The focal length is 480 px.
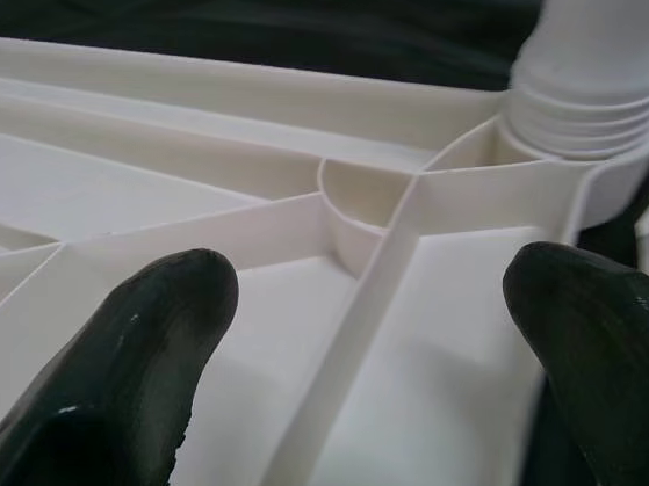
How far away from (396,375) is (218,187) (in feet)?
0.428

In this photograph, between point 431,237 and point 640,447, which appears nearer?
point 640,447

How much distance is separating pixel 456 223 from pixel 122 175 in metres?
0.169

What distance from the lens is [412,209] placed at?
170 mm

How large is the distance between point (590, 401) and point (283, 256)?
128mm

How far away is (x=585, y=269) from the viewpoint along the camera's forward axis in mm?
76

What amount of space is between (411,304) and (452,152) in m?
0.064

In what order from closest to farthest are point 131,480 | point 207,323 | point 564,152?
point 131,480
point 207,323
point 564,152

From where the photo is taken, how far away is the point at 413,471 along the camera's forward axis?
0.124 m

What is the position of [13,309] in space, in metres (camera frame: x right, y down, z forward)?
(-0.107, 0.023, 0.162)

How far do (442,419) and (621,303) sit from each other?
7.4 cm

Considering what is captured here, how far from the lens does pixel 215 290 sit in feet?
0.299

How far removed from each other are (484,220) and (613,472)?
0.374 feet

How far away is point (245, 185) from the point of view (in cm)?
22.0

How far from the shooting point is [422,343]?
14.8cm

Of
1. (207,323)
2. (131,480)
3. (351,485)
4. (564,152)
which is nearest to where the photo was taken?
(131,480)

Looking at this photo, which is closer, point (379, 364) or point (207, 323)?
point (207, 323)

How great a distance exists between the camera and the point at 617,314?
0.225ft

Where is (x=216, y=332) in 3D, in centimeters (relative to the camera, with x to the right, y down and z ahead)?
(-2.2, 1.8, 9.5)

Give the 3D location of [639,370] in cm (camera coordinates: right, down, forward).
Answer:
(4.2, 1.7, 6.3)

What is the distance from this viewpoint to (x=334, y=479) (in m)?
0.126

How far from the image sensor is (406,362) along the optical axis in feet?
0.476

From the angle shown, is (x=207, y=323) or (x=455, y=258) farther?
(x=455, y=258)
